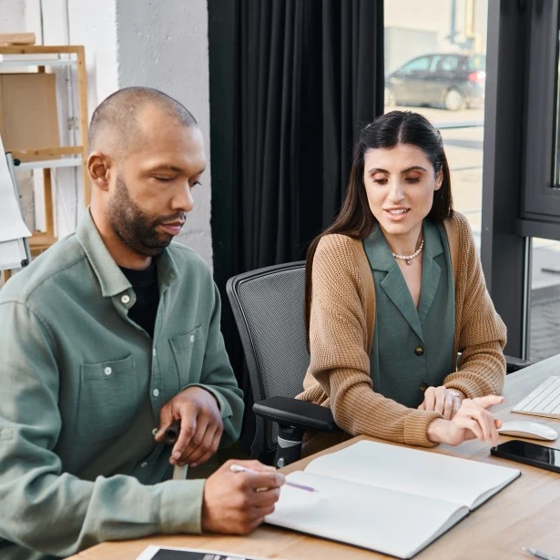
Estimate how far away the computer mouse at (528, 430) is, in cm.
163.2
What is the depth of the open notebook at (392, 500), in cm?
135.1
